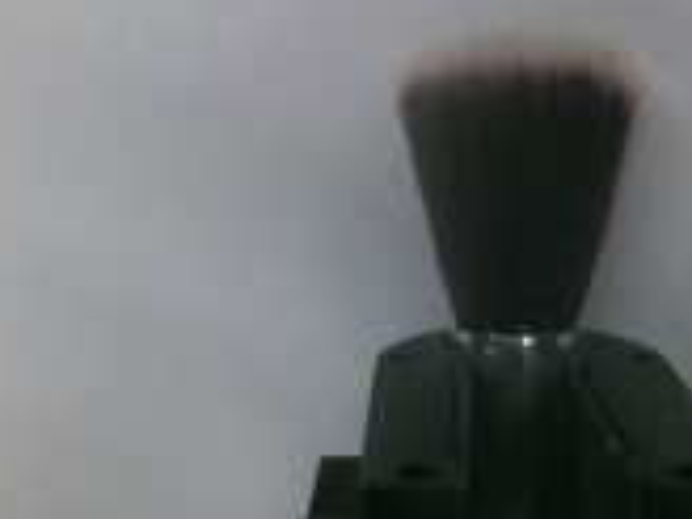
estimated depth of the brush at (516,196): 0.083m.
foreground pick, the spot at pixel (44,35) vs the spot at pixel (651,483): The spot at pixel (651,483).
the spot at pixel (99,48) depth (from camera): 0.118m.
